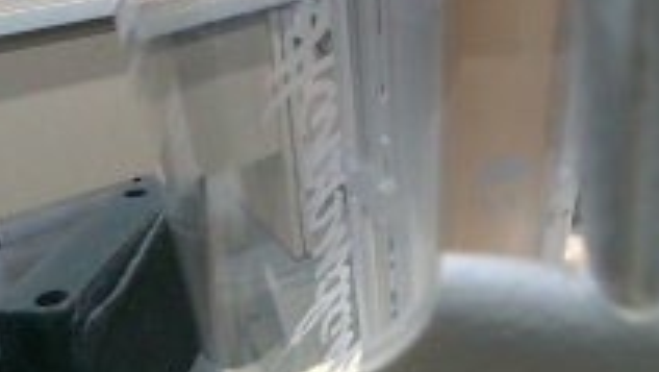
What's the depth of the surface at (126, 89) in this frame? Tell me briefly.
Somewhere near 1.42 m.
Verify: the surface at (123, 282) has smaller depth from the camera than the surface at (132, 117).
Yep.
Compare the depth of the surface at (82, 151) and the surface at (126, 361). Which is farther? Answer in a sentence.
It would be the surface at (82, 151).
